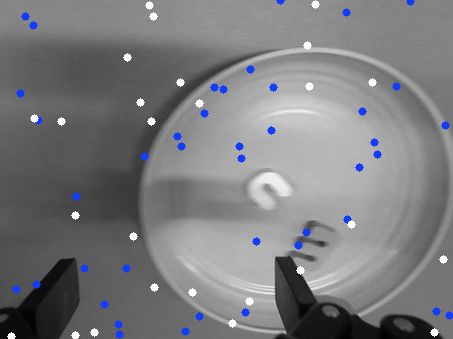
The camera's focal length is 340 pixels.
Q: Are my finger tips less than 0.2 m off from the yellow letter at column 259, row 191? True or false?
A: True
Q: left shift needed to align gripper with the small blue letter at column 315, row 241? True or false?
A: False
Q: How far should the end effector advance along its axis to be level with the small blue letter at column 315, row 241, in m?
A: Approx. 0.069 m
